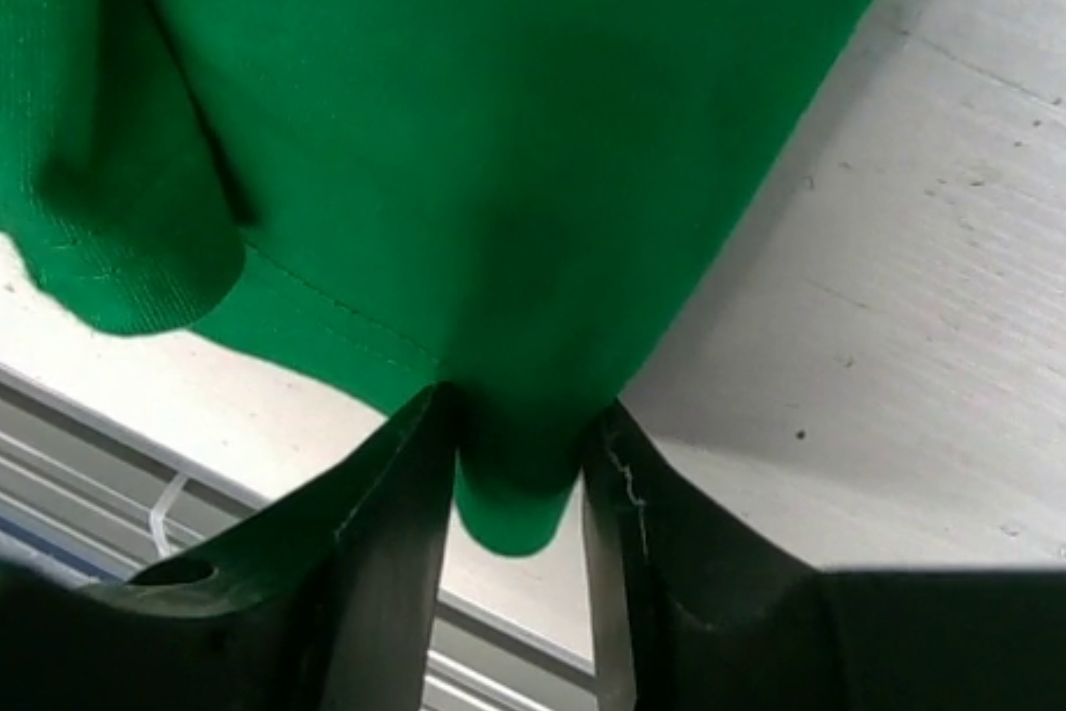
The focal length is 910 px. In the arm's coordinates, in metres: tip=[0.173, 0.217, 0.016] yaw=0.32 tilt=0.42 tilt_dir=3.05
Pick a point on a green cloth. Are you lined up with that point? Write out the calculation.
Green cloth: at (386, 63)
Spot straight below the gripper: (517, 410)
Error right in the image ≈ -0.015 m
Error up in the image ≈ 0.059 m
Image right, in the arm's axes = (cos(yaw), sin(yaw)) = (cos(0.32), sin(0.32)) = (0.949, 0.315)
Image up, in the arm's axes = (-sin(yaw), cos(yaw)) = (-0.315, 0.949)
Move = error right × image right + error up × image up = -0.015 × (0.949, 0.315) + 0.059 × (-0.315, 0.949) = (-0.033, 0.051) m
Target = tip + move = (0.173, 0.217) + (-0.033, 0.051) = (0.140, 0.268) m
Distance to move = √((-0.033)² + 0.051²) = 0.061 m
Lined up (within 0.02 m)? 0.061 ≥ 0.02, so no
